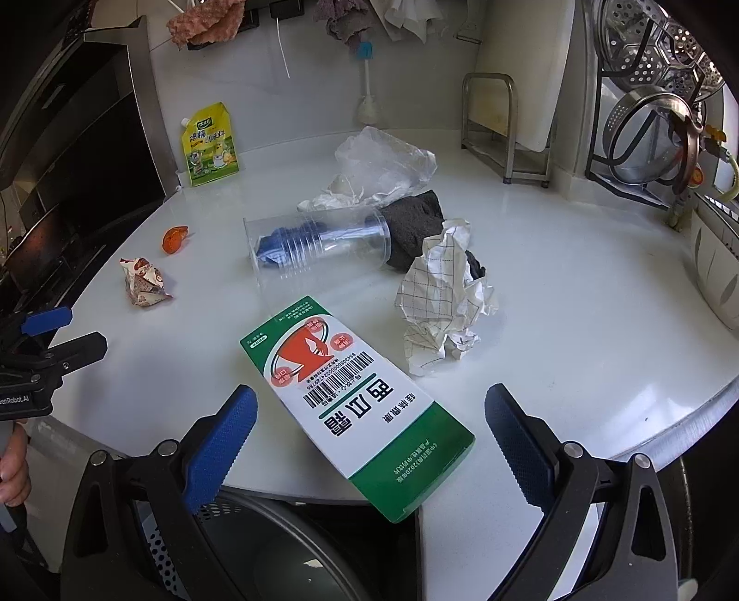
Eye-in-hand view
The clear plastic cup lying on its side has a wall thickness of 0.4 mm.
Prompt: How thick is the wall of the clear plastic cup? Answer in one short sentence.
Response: The wall of the clear plastic cup is 0.4 mm thick.

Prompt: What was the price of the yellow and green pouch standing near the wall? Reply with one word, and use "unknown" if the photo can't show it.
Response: Unknown

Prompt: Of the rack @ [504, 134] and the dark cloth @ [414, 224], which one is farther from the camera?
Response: The rack lies farther out.

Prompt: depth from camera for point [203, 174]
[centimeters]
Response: Approximately 49.7 cm.

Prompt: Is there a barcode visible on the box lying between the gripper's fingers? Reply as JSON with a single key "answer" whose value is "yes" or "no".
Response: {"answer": "yes"}

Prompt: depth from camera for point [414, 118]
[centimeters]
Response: 47.0 cm from the camera.

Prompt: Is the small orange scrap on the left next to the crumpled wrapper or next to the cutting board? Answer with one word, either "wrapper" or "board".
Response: Wrapper

